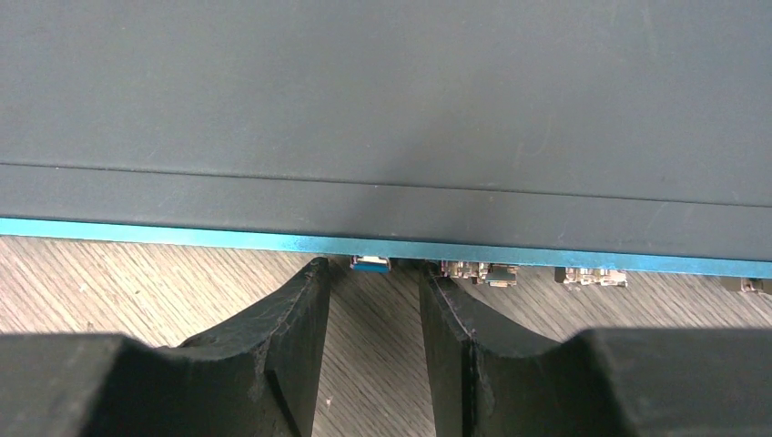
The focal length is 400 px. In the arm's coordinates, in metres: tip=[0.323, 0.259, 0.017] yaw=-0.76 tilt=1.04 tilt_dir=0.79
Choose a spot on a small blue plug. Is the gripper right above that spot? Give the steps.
Small blue plug: at (370, 264)
Where the gripper would land: (373, 271)
Offset right in the picture: about -0.001 m
Offset up in the picture: about 0.001 m
Picture right, in the arm's axes = (cos(yaw), sin(yaw)) = (cos(-0.76), sin(-0.76)) = (0.725, -0.689)
Picture up, in the arm's axes = (-sin(yaw), cos(yaw)) = (0.689, 0.725)
Move = offset right * picture right + offset up * picture up = -0.001 * (0.725, -0.689) + 0.001 * (0.689, 0.725) = (0.000, 0.001) m
Goal = tip + move = (0.323, 0.259) + (0.000, 0.001) = (0.323, 0.260) m
Distance to move = sqrt(0.000^2 + 0.001^2) = 0.001 m
Lined up (within 0.02 m)? 0.001 < 0.02, so yes
